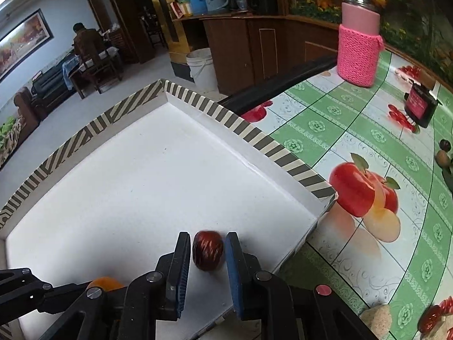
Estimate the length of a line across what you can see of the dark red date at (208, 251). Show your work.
True size: about 2.8 cm
Opposite edges: (208, 230), (208, 271)
Size in pixels = 271 - 230 = 41 px
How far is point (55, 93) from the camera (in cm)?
284.2
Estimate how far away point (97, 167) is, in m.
0.204
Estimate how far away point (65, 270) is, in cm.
14.3
